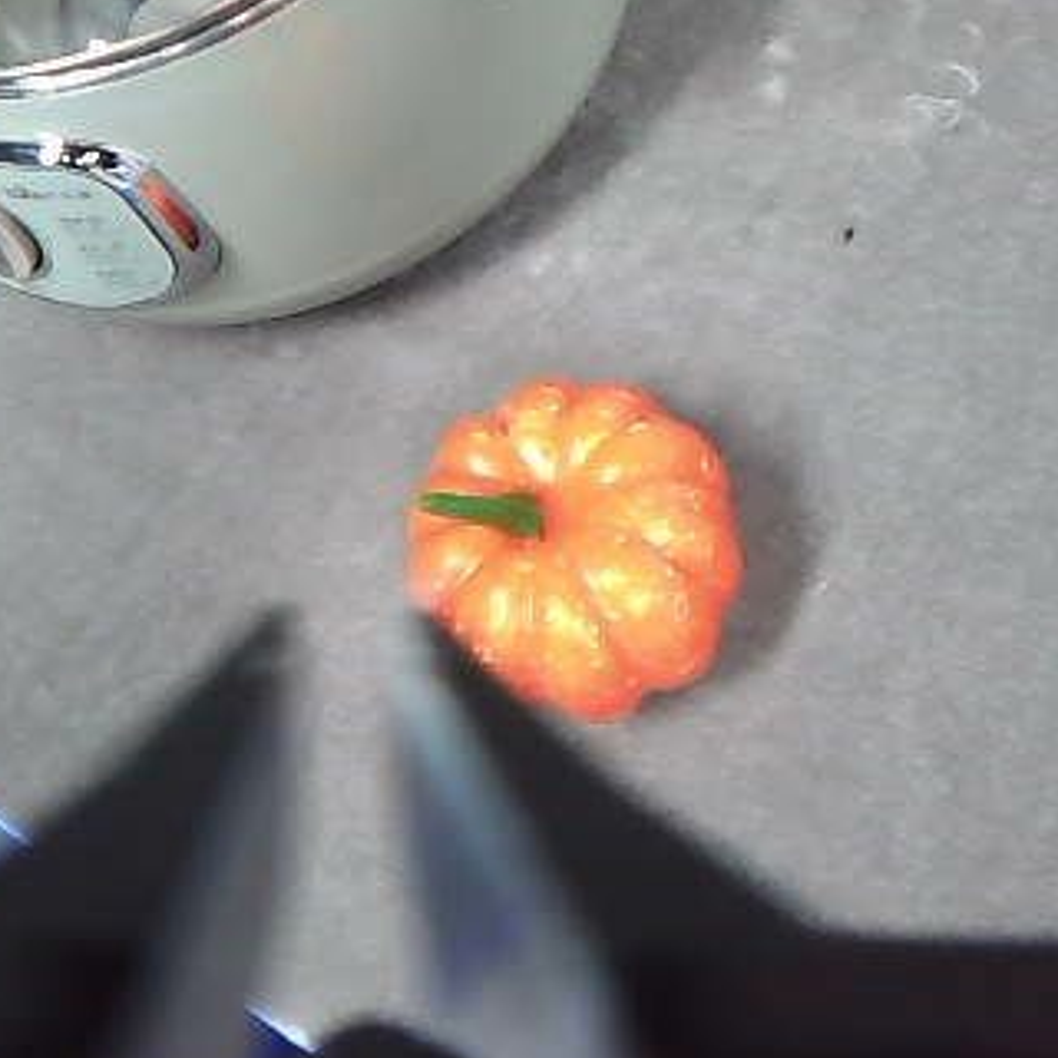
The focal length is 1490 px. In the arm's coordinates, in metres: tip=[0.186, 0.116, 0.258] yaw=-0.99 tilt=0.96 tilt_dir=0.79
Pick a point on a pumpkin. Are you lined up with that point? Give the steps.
Pumpkin: at (580, 543)
Spot straight below the gripper: (648, 1031)
Offset right in the picture ≈ 0.000 m
Offset up in the picture ≈ 0.095 m
Picture right, in the arm's axes = (cos(yaw), sin(yaw)) = (cos(-0.99), sin(-0.99)) = (0.549, -0.836)
Picture up, in the arm's axes = (-sin(yaw), cos(yaw)) = (0.836, 0.549)
Move = offset right · picture right + offset up · picture up = 0.000 · (0.549, -0.836) + 0.095 · (0.836, 0.549) = (0.079, 0.052) m
Target = tip + move = (0.186, 0.116) + (0.079, 0.052) = (0.265, 0.168) m
Length of the move = √(0.079² + 0.052²) = 0.095 m
Lined up (within 0.02 m)? 0.095 ≥ 0.02, so no
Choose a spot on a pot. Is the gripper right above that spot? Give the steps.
Pot: at (325, 160)
Spot straight below the gripper: (648, 1031)
Offset right in the picture ≈ -0.054 m
Offset up in the picture ≈ 0.195 m
Picture right, in the arm's axes = (cos(yaw), sin(yaw)) = (cos(-0.99), sin(-0.99)) = (0.549, -0.836)
Picture up, in the arm's axes = (-sin(yaw), cos(yaw)) = (0.836, 0.549)
Move = offset right · picture right + offset up · picture up = -0.054 · (0.549, -0.836) + 0.195 · (0.836, 0.549) = (0.133, 0.152) m
Target = tip + move = (0.186, 0.116) + (0.133, 0.152) = (0.319, 0.268) m
Length of the move = √(0.133² + 0.152²) = 0.202 m
Lined up (within 0.02 m)? 0.202 ≥ 0.02, so no
